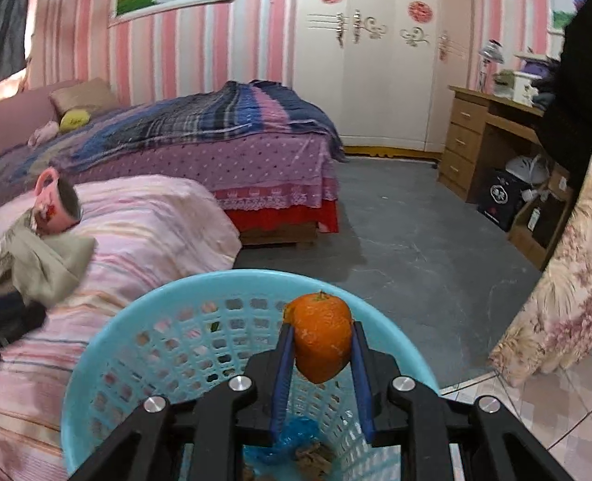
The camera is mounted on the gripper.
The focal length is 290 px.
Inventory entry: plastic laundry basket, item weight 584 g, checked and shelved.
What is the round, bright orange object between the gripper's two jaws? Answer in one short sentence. It is an orange citrus fruit.
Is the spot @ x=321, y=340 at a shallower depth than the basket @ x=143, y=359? yes
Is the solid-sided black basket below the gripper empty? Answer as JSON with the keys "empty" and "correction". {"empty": false, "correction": "The basket is light blue with holes in its sides, not black and solid-sided."}
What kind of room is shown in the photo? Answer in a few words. A bedroom
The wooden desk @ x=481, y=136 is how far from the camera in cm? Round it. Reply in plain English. Around 139 centimetres.
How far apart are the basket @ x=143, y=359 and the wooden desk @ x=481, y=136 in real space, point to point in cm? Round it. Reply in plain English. They're about 187 centimetres apart.
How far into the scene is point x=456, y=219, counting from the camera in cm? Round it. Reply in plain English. It's 141 centimetres away.
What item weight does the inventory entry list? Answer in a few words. 584 g
